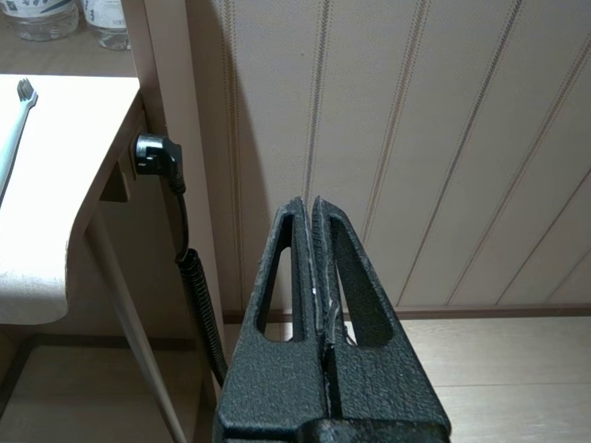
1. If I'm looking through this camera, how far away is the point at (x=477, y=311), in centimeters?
119.3 centimeters
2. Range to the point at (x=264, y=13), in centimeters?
57.3 centimeters
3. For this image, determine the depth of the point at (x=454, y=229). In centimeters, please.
93.7 centimeters
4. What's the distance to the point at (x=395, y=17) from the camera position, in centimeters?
59.3 centimeters
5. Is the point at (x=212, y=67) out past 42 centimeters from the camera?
yes
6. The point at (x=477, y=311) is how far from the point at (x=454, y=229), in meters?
0.374 meters
